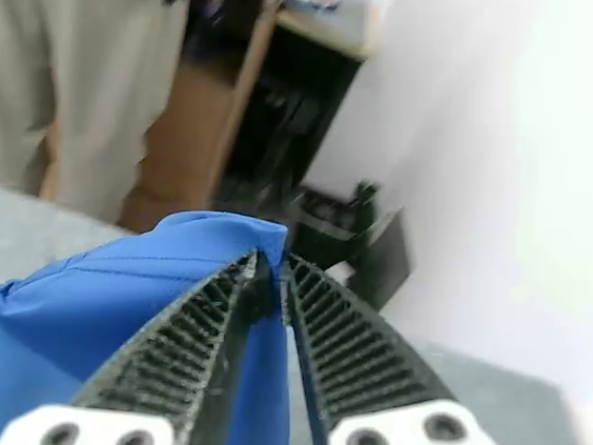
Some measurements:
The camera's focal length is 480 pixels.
Camera-to-pixel (578, 112) range?
a) 85.7 centimetres b) 144.2 centimetres
a)
Find out if pixel (468, 227) is farther than 200 centimetres from the camera
a) Yes b) No
b)
Is pixel (430, 122) set back farther from the camera than pixel (336, 426)?
a) Yes b) No
a)
Find the depth of pixel (361, 249).
a) 276.3 centimetres b) 162.4 centimetres
b)
What is the Euclidean distance between pixel (336, 426) and pixel (430, 122)?
a) 86.6 centimetres b) 29.0 centimetres c) 50.1 centimetres d) 149.7 centimetres
d)
Which one is deeper in the image, pixel (149, 40) or pixel (347, 48)?
a) pixel (149, 40) b) pixel (347, 48)
b)
dist pixel (347, 48) to pixel (149, 40)?
a) 72.3 centimetres b) 19.4 centimetres c) 37.5 centimetres
a)
